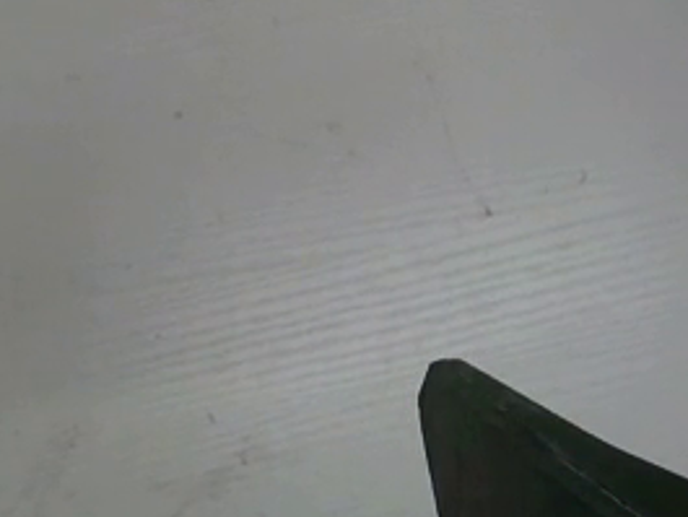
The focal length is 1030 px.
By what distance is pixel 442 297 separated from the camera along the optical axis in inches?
15.18

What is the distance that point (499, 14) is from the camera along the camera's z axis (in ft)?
1.363

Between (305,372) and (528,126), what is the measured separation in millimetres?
126

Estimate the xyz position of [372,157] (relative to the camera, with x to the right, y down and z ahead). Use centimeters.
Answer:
(1.0, -3.9, 39.8)

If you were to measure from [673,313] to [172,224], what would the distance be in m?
0.183

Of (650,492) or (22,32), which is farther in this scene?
(22,32)

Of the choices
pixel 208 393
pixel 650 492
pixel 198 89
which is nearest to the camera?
pixel 650 492

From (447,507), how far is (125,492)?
0.801ft

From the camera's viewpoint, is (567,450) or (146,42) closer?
(567,450)

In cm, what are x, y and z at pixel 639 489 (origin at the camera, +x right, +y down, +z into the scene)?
(2.7, 2.1, 10.0)

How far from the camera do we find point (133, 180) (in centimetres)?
39.1

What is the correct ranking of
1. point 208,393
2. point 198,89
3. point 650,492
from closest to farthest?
point 650,492 → point 208,393 → point 198,89

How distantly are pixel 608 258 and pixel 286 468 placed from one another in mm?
139

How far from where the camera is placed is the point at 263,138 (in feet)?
1.307

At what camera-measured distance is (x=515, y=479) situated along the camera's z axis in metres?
0.115

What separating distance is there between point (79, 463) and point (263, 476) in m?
0.067

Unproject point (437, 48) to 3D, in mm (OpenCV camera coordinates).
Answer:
(35, -82, 411)

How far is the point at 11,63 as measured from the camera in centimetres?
40.1

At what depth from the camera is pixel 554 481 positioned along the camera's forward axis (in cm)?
10.4

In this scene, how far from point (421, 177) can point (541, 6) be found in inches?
3.34

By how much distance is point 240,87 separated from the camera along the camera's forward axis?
0.403 m

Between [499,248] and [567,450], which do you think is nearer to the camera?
[567,450]

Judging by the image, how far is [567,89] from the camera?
0.409 meters
